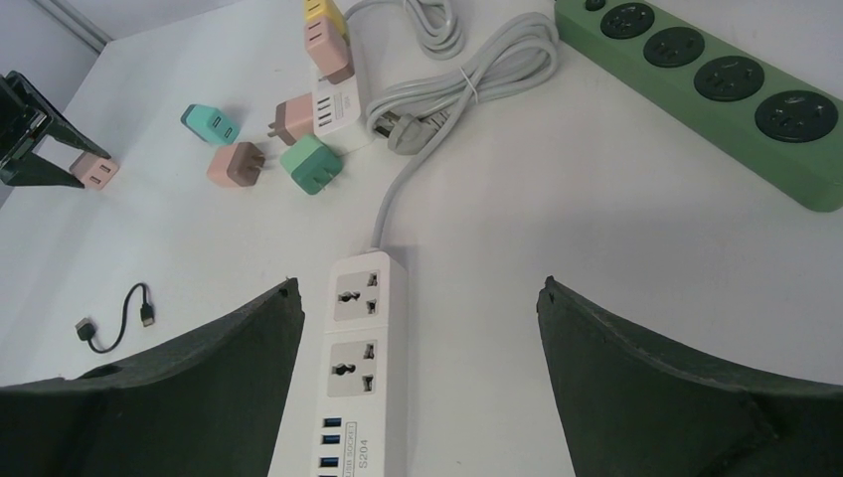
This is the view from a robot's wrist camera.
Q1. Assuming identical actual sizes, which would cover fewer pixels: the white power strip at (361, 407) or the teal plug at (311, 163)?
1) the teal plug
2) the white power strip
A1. 1)

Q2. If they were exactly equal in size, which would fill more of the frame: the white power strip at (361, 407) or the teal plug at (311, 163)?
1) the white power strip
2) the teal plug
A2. 1)

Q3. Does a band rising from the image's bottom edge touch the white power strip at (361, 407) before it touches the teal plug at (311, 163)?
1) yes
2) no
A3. 1)

